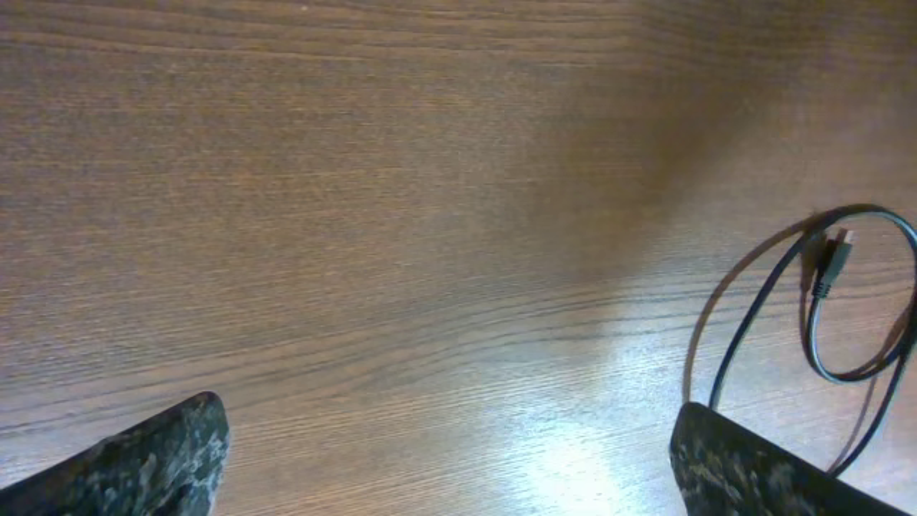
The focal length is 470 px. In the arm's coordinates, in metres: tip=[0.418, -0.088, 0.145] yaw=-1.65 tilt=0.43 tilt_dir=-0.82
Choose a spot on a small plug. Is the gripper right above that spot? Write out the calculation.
Small plug: at (838, 245)
Where the gripper would land: (368, 282)
Error right in the image ≈ 0.333 m
Error up in the image ≈ 0.012 m
Image right, in the arm's axes = (cos(yaw), sin(yaw)) = (cos(-1.65), sin(-1.65)) = (-0.079, -0.997)
Image up, in the arm's axes = (-sin(yaw), cos(yaw)) = (0.997, -0.079)
Move = error right × image right + error up × image up = 0.333 × (-0.079, -0.997) + 0.012 × (0.997, -0.079) = (-0.014, -0.333) m
New position = tip + move = (0.418, -0.088) + (-0.014, -0.333) = (0.404, -0.421) m
Distance to move = √((-0.014)² + (-0.333)²) = 0.333 m
Lined up (within 0.02 m)? 0.333 ≥ 0.02, so no
